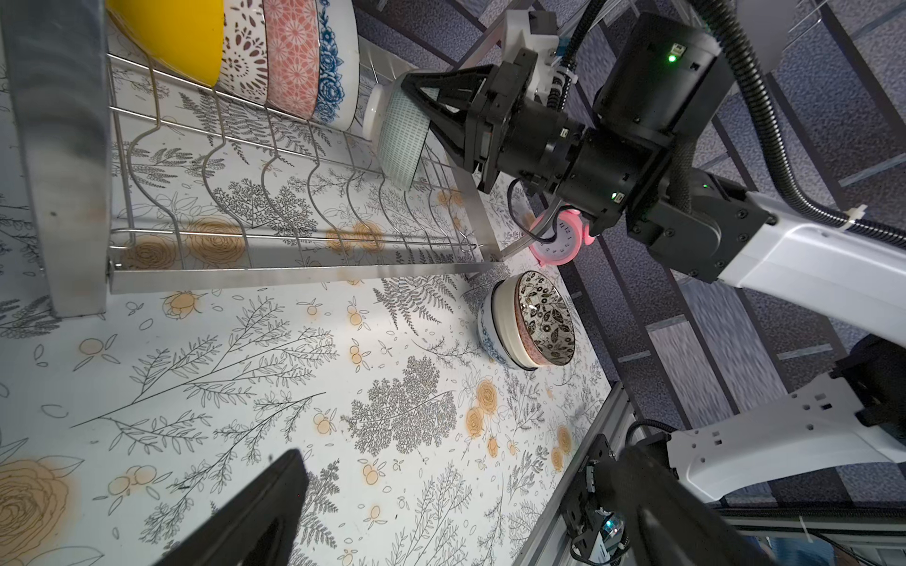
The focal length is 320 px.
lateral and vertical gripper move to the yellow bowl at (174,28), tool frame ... 181 millimetres to the left and 132 millimetres up.
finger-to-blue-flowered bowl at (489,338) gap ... 301 millimetres.
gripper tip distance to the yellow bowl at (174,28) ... 292 millimetres.
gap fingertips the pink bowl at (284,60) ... 287 millimetres.
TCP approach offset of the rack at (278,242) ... 211 millimetres.
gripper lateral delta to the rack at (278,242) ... 163 millimetres to the left.
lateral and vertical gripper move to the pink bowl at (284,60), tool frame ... 131 millimetres to the left and 120 millimetres up.
